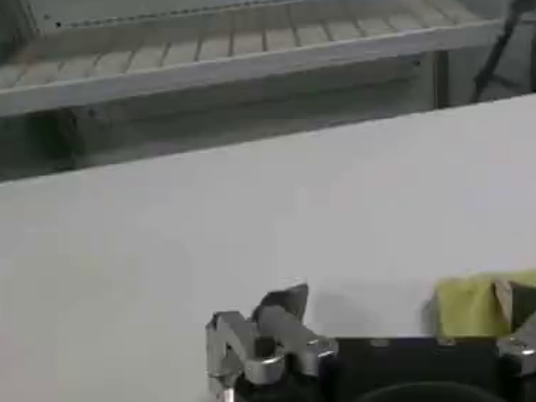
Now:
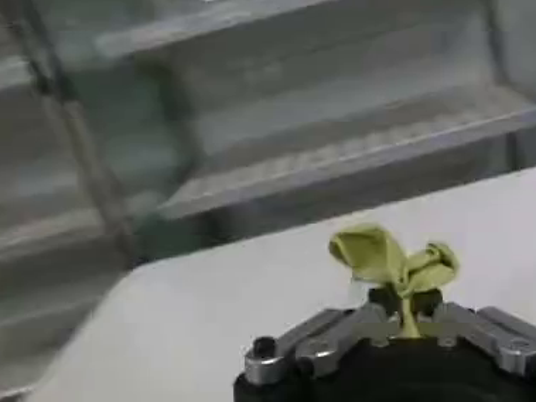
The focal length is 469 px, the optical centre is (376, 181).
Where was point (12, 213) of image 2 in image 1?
out of view
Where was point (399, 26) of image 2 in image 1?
out of view
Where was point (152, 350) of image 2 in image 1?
out of view
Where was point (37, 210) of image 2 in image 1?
out of view
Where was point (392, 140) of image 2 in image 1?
[303, 42]
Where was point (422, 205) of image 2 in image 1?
[357, 142]
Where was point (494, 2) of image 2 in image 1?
out of view
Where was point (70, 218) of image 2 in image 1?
out of view
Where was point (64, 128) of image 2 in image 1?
out of view
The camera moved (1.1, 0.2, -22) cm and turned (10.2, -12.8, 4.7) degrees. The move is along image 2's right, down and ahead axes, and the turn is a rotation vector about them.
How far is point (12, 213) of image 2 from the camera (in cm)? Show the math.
In image 1: out of view, so can't triangulate
Depth ~ 125.8 cm
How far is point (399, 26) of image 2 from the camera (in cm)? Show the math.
In image 1: out of view, so can't triangulate
Depth ~ 129.6 cm
